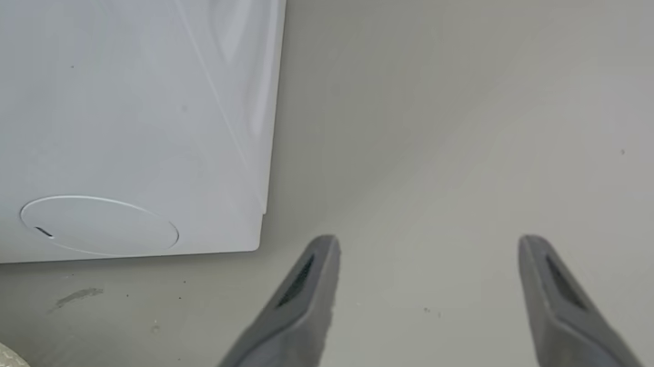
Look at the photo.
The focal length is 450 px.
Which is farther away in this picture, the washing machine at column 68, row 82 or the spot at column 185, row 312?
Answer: spot at column 185, row 312
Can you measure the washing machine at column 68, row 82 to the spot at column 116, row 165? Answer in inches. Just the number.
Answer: 3.0
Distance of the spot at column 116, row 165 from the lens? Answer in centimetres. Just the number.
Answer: 34.6
